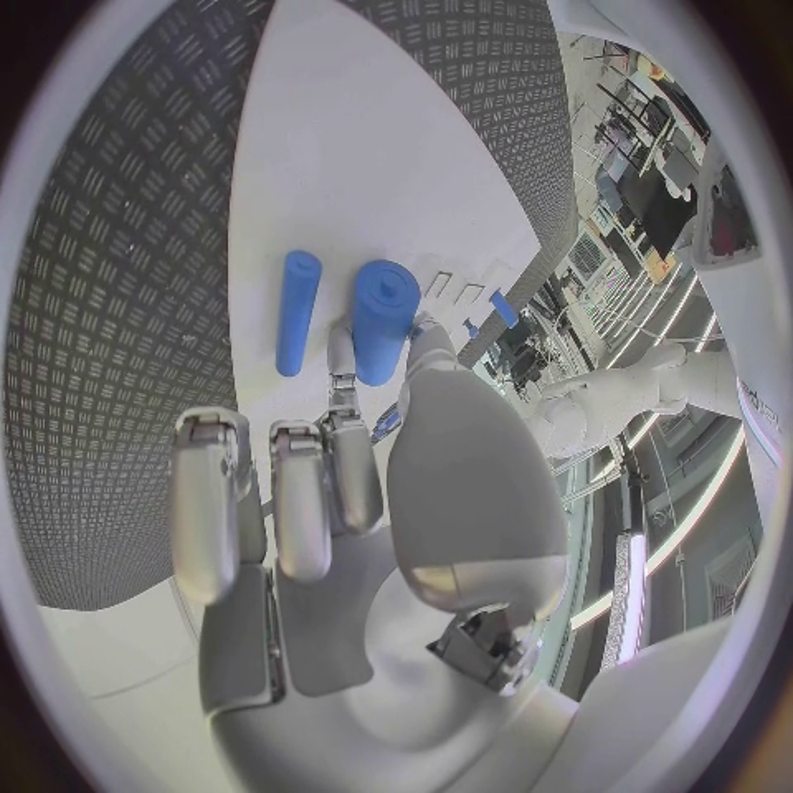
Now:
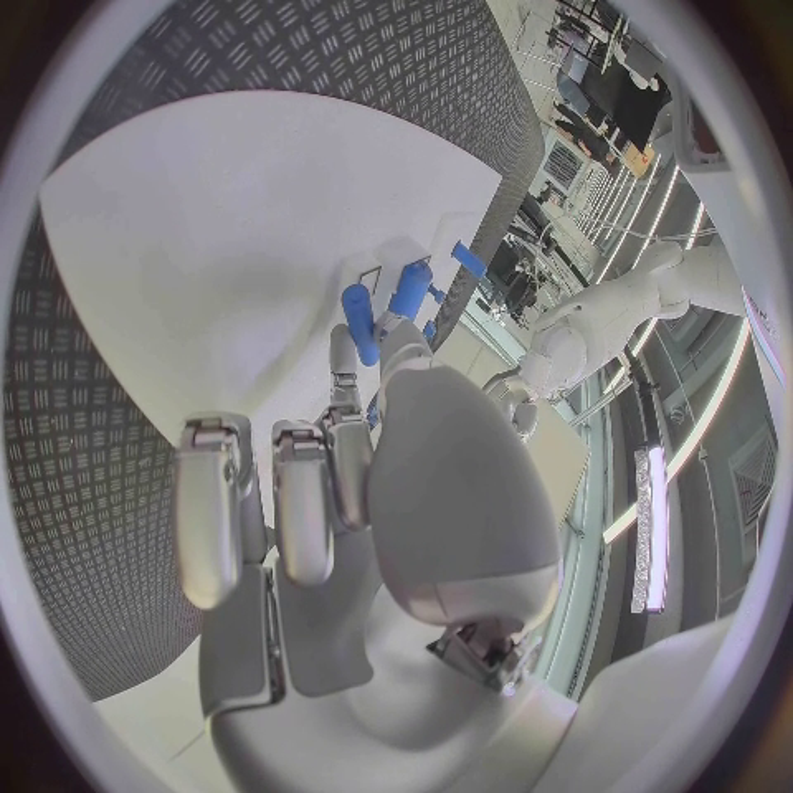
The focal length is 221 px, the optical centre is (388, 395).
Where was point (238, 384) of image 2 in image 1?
[313, 312]
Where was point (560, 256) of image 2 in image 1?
[573, 338]
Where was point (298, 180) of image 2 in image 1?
[430, 168]
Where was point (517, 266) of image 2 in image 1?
[528, 340]
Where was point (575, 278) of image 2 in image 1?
[583, 361]
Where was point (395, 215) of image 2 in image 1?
[468, 240]
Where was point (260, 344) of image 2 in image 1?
[347, 285]
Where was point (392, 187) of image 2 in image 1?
[475, 215]
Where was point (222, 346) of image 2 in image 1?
[322, 262]
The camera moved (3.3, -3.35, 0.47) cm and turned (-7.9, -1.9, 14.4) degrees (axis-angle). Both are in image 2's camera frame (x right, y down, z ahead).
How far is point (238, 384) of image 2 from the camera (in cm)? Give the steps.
Match in image 1: (313, 312)
Lens distortion: too large to triangulate
Depth by eye ≈ 9.9 cm
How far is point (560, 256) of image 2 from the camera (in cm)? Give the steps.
Match in image 1: (573, 338)
Lens distortion: too large to triangulate
Depth by eye ≈ 57.6 cm
